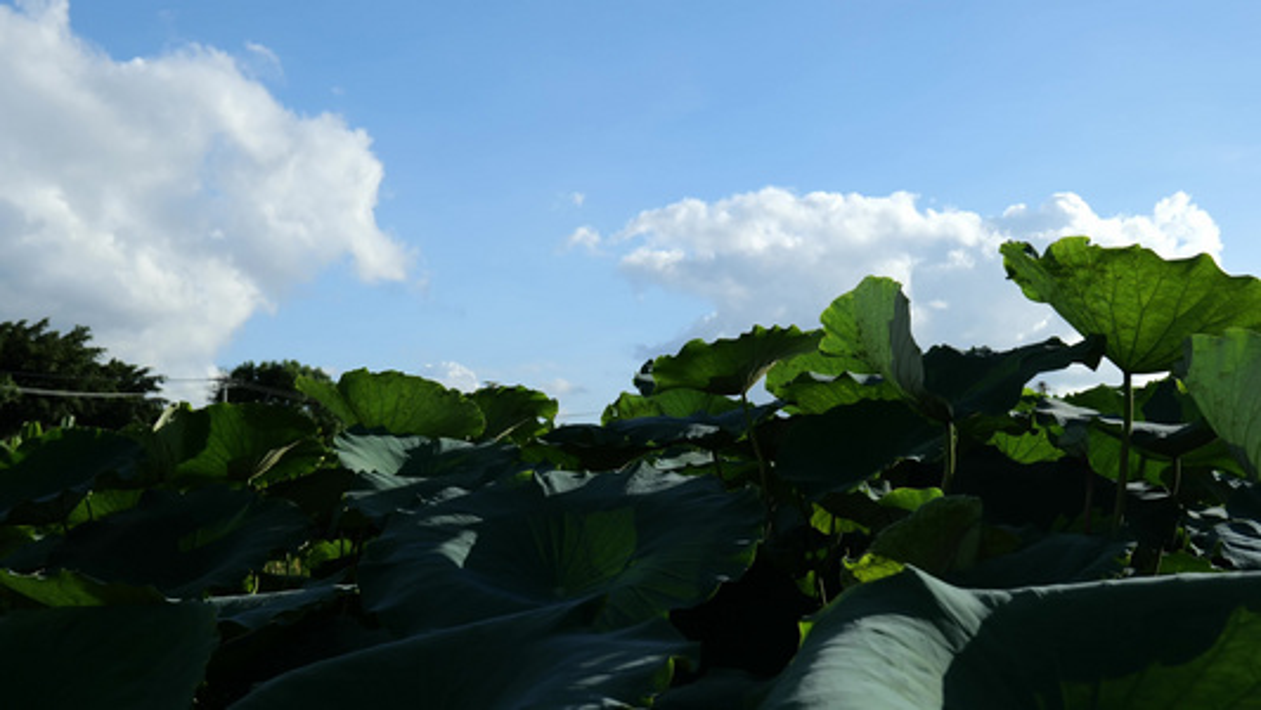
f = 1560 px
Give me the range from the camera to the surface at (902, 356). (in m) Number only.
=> 3.11
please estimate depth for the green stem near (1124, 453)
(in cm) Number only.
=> 309
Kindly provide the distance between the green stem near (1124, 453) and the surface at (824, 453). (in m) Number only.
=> 0.59
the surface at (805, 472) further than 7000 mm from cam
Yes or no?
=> No
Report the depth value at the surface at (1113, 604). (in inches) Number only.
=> 116
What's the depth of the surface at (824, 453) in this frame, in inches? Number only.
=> 125
